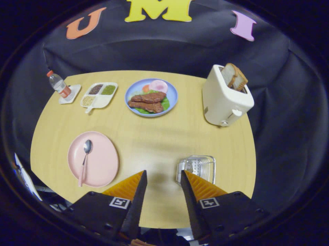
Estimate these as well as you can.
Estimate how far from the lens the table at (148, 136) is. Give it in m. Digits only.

0.354

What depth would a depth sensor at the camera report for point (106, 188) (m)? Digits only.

0.249

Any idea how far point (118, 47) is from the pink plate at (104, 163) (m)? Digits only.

0.656

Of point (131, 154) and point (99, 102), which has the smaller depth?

point (131, 154)

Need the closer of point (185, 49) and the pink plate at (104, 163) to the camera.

pink plate at (104, 163)

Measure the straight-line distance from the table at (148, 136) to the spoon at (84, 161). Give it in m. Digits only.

0.250

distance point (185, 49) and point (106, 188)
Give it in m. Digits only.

0.775

